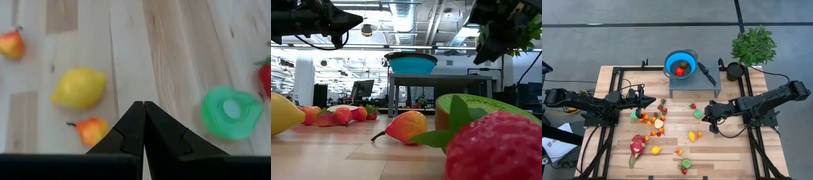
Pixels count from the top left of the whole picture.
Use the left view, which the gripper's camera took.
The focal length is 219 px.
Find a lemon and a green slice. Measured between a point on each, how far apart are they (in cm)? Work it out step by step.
Lemon: at (78, 88), depth ~ 21.6 cm
Green slice: at (231, 111), depth ~ 19.5 cm
Offset in the image plane ~ 14.2 cm
Depth offset = 21.6 - 19.5 = 2.1 cm
Total distance = sqrt(offset in the image plane**2 + depth offset**2) = sqrt(14.2**2 + 2.1**2) = 14.4 cm
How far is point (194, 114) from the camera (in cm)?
22.1
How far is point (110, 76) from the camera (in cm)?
25.2
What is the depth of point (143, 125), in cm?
7.8
